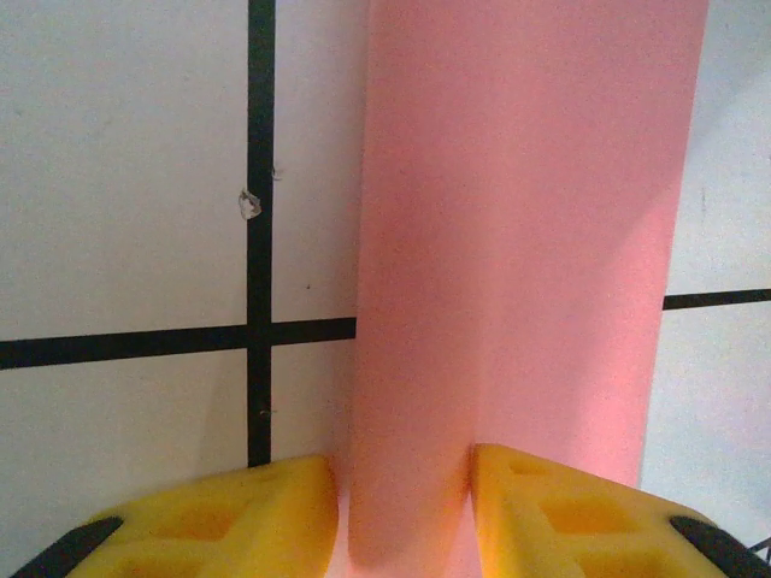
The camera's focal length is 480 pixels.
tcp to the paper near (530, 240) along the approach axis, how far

13 millimeters

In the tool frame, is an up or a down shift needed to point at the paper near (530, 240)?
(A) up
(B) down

(A) up

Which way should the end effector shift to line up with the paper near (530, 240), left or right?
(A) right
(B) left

(A) right

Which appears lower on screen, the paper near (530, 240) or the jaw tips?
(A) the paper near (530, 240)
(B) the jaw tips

(B) the jaw tips

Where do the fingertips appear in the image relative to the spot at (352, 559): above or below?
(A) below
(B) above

(B) above

